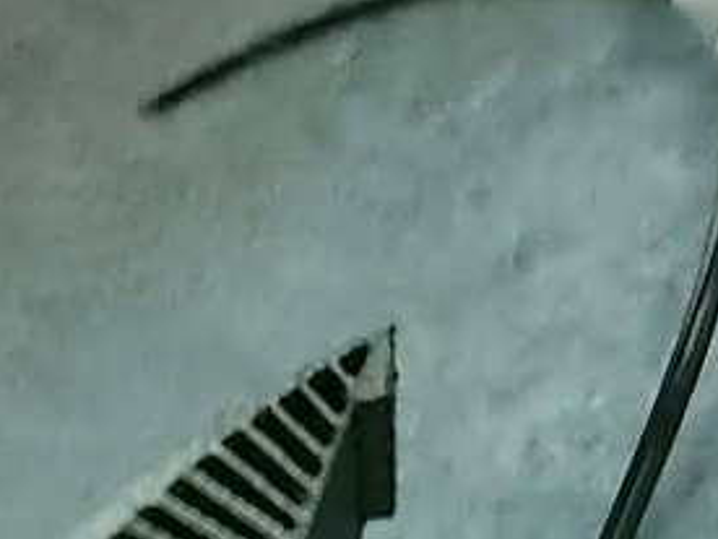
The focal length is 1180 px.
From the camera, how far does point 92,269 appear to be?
12.32 inches

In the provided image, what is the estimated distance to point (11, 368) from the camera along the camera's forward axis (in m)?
0.302

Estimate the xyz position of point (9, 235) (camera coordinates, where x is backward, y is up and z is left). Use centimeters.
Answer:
(-33.9, 1.0, 9.8)

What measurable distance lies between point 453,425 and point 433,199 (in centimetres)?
6.3

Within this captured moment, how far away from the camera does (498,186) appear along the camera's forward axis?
0.880ft

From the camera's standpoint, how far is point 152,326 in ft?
0.947

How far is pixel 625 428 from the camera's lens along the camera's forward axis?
218 millimetres

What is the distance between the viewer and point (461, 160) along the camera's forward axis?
0.279 metres

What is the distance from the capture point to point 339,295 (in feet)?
0.880

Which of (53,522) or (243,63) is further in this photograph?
(243,63)

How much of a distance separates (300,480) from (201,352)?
0.168 metres

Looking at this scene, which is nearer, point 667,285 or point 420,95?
point 667,285

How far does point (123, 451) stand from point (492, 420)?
0.285 feet

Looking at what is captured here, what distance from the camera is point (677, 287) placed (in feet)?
0.758

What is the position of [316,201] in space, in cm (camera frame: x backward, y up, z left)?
(-29.1, 1.7, 1.1)

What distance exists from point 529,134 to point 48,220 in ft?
0.464

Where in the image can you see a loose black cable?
(659, 423)
